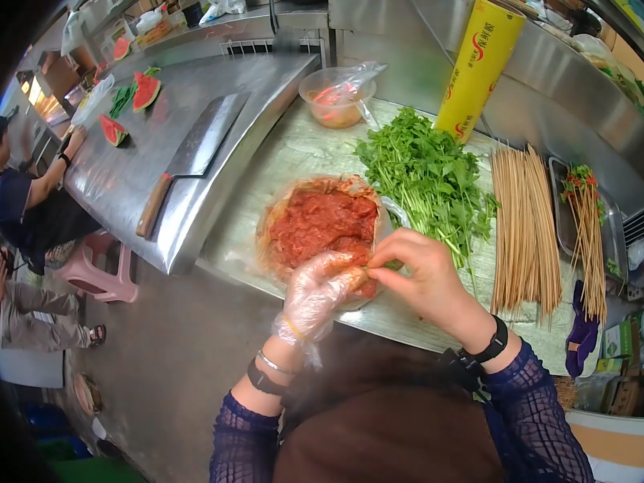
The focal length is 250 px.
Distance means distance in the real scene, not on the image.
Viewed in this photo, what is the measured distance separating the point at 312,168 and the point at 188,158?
253 mm

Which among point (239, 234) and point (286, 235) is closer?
point (286, 235)

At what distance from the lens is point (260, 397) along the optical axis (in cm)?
26.4

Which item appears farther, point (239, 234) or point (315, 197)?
point (239, 234)

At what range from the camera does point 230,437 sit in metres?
0.237

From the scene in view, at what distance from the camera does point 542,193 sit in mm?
397

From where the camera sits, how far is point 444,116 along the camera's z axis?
0.442 metres

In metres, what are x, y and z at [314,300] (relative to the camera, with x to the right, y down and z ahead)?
(-0.009, 0.067, 0.276)

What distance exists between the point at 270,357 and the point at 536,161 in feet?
2.330

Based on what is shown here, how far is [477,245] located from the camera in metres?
0.406

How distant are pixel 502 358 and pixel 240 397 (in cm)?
33.5

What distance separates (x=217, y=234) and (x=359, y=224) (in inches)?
11.29

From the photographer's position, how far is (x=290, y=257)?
0.377m

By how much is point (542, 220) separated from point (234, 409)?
26.52 inches

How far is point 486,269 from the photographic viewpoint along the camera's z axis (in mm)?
388

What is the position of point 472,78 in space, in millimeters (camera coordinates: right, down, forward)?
(261, -300, 310)

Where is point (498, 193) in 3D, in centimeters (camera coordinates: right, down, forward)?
(38.1, -10.7, 42.9)

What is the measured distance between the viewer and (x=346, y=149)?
1.664 ft

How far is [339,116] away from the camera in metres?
0.493

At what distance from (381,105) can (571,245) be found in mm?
623
